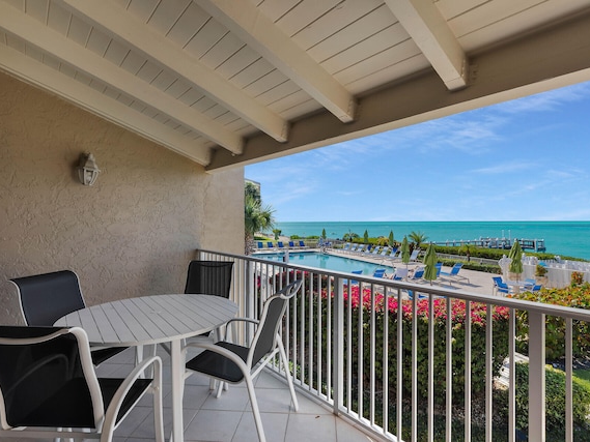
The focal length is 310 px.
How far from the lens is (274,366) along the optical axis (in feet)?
9.93

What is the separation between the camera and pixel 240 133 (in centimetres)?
357

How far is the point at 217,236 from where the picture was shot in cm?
456

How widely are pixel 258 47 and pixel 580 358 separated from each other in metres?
6.64

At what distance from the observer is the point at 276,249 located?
1753 centimetres

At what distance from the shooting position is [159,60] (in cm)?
223

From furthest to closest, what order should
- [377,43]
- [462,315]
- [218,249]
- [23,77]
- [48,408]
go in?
[218,249], [462,315], [23,77], [377,43], [48,408]

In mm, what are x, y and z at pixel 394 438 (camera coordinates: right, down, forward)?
(641, 1400, 1989)

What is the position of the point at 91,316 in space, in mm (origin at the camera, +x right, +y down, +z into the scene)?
(-1306, 615, 2063)

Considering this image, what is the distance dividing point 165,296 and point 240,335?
1533 mm

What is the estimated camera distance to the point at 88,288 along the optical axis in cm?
348

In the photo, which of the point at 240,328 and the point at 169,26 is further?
the point at 240,328

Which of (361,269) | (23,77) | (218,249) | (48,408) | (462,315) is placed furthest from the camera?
(361,269)

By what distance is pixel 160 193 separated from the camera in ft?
13.0

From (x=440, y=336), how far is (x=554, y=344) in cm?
201

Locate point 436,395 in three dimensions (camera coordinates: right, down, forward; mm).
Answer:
(1757, 2183, 3835)

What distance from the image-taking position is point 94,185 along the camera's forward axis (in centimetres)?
352

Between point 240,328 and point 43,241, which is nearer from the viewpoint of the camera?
point 43,241

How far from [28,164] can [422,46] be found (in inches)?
142

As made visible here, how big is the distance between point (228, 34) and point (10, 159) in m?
2.55

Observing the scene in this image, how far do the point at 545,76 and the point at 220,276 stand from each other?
296 cm

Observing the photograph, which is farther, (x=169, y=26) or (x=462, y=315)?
(x=462, y=315)

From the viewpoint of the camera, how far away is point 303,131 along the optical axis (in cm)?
292
